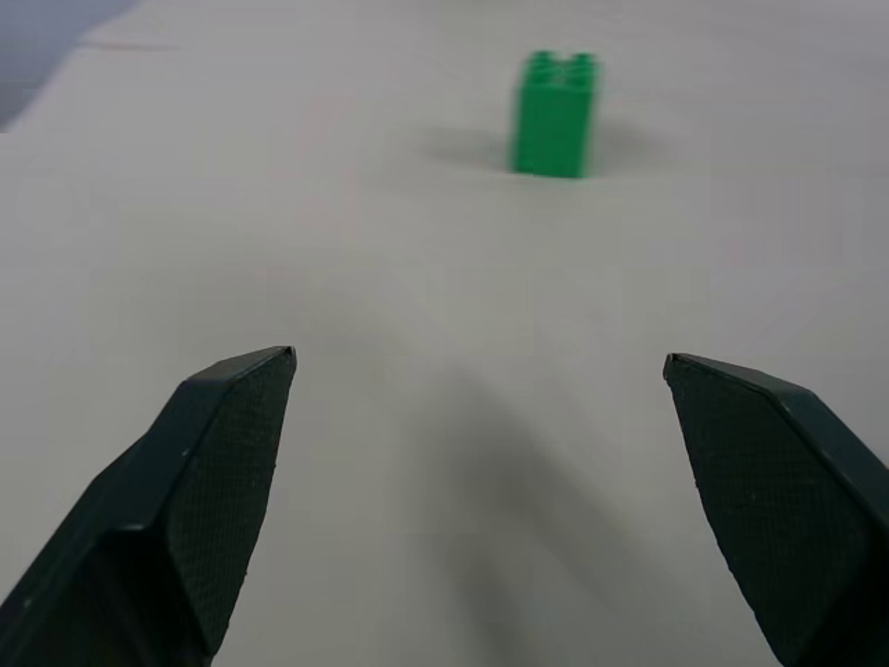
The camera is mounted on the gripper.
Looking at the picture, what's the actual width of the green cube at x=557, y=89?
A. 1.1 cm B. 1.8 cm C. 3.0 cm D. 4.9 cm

C

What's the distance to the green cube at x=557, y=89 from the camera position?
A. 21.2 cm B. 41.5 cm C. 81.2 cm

A

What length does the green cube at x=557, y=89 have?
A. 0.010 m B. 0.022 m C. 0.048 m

C

